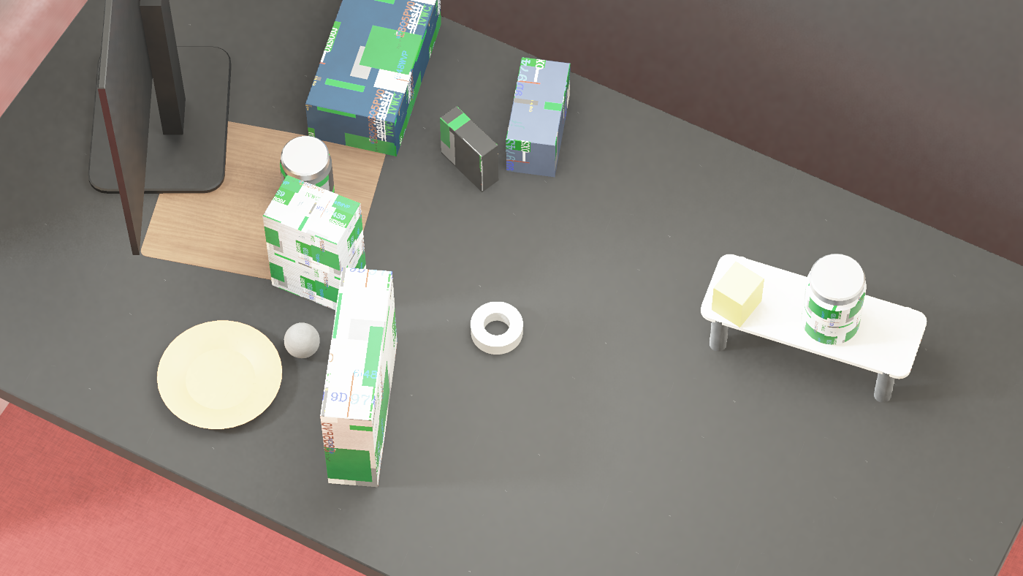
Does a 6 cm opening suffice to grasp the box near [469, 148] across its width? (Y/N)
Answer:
N
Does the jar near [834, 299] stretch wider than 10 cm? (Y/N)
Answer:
N
